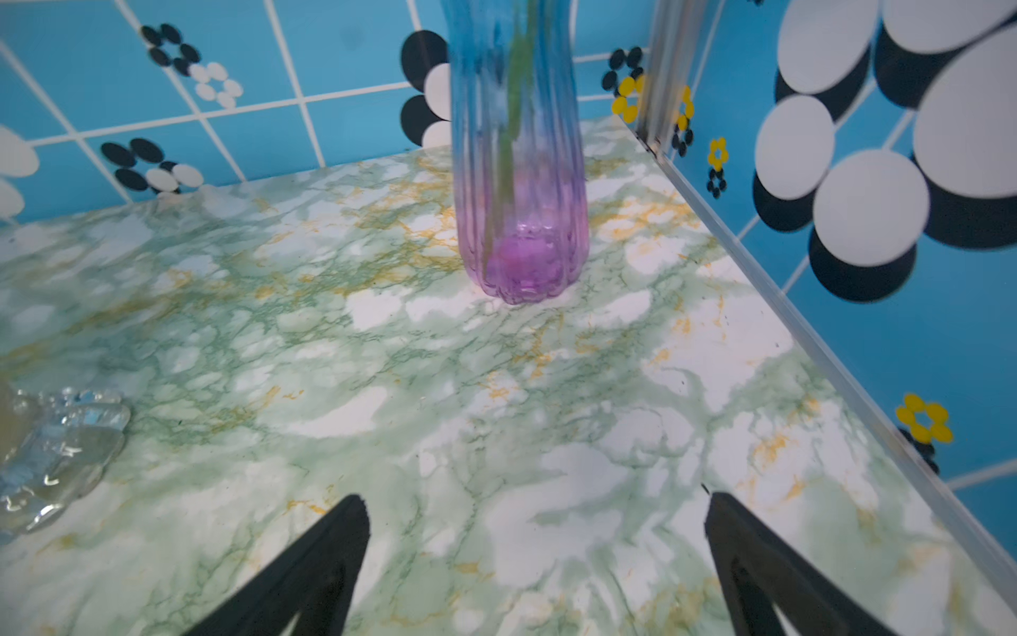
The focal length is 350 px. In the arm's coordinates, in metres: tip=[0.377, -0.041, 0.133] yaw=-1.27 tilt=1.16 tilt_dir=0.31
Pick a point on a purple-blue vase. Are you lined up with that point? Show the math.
Purple-blue vase: pixel (520, 180)
Where the gripper would land if it went straight down: (533, 570)
Error right in the image ≈ -0.009 m
Error up in the image ≈ 0.187 m
Image right, in the arm's axes = (cos(yaw), sin(yaw)) = (cos(-1.27), sin(-1.27)) = (0.296, -0.955)
Image up, in the arm's axes = (-sin(yaw), cos(yaw)) = (0.955, 0.296)
Move = error right × image right + error up × image up = -0.009 × (0.296, -0.955) + 0.187 × (0.955, 0.296) = (0.176, 0.064) m
Target = tip + move = (0.377, -0.041) + (0.176, 0.064) = (0.553, 0.023) m
Distance to move = √(0.176² + 0.064²) = 0.187 m
Lined up (within 0.02 m)? 0.187 ≥ 0.02, so no
